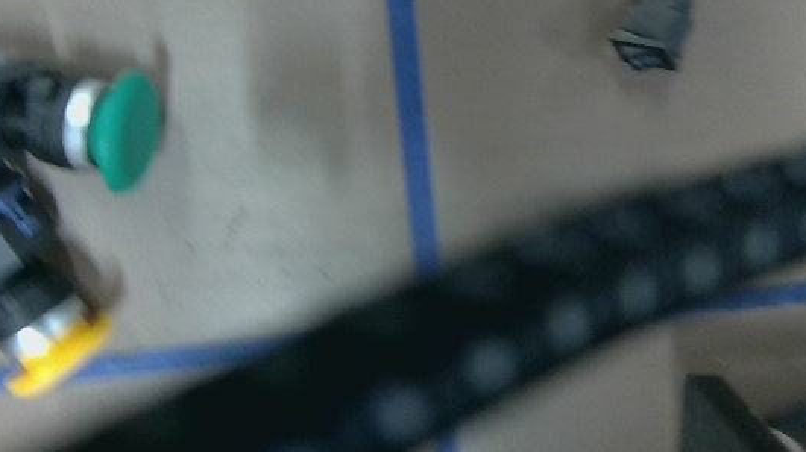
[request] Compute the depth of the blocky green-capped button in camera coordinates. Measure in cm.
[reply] 21.7
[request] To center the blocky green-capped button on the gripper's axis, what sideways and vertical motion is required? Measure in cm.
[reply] left 10.0, up 5.6
